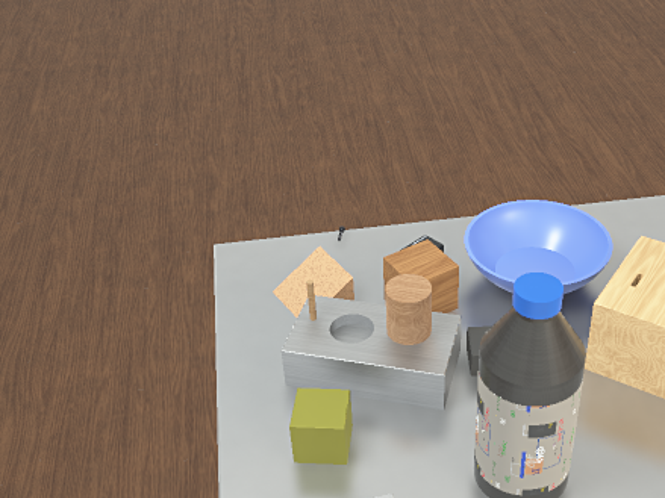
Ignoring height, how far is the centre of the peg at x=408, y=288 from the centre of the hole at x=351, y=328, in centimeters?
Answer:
4.5
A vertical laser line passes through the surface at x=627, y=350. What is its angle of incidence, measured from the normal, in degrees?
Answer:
90
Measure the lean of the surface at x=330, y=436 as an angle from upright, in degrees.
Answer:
1
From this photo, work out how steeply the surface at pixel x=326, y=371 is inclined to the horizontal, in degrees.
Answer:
90
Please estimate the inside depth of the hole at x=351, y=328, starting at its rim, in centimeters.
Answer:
1.1
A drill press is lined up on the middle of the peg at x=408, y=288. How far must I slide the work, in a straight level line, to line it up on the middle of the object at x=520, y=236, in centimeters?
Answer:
16.0
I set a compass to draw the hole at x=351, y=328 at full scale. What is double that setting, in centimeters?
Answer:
3.6
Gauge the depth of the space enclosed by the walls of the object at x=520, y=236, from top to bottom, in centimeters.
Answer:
3.3
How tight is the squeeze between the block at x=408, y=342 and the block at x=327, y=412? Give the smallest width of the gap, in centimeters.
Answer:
3.1
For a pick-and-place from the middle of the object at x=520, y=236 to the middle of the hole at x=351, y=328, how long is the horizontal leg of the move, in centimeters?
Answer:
19.3
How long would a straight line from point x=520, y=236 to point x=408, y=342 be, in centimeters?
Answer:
20.3
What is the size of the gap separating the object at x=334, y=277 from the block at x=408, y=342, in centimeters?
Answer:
0.7
